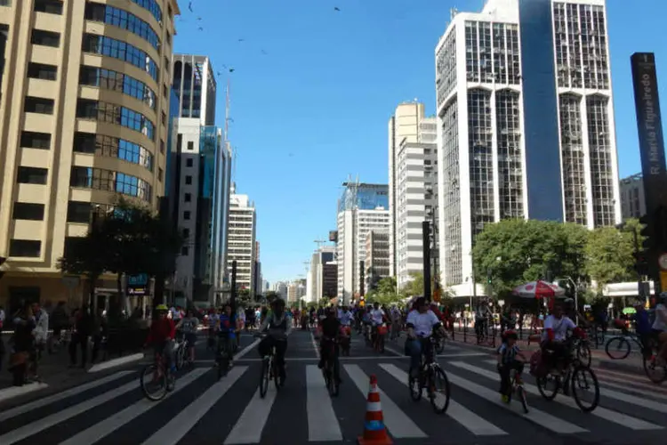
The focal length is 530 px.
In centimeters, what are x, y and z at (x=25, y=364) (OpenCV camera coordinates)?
(-660, 304, 1129)

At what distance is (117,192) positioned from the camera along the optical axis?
4238 cm

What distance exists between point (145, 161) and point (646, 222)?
4295cm

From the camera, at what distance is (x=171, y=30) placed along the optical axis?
56.9 meters

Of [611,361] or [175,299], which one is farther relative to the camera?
[175,299]

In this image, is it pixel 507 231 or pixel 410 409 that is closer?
pixel 410 409

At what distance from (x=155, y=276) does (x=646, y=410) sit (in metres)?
25.6

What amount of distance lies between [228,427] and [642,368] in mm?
11318

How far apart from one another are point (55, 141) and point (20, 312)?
116ft

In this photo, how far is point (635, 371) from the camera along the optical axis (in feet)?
44.2

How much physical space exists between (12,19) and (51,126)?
29.5 ft

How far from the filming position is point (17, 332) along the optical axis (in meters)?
11.3

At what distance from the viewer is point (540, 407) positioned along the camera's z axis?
8648 mm

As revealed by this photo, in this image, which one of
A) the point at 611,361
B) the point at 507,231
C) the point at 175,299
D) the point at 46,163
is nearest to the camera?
the point at 611,361

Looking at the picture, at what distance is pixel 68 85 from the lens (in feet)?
144

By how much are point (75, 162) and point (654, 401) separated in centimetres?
4448

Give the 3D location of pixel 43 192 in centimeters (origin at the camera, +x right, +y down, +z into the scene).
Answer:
(-2336, -240, 4244)

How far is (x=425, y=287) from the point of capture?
29422mm

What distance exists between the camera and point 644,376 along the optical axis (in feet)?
42.2

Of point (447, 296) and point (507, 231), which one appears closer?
point (507, 231)

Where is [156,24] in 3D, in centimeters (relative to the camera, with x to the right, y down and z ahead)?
(-1687, -1891, 5041)

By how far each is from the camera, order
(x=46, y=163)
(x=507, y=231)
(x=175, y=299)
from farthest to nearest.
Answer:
(x=175, y=299) → (x=507, y=231) → (x=46, y=163)

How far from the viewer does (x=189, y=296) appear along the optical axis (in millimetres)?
79750
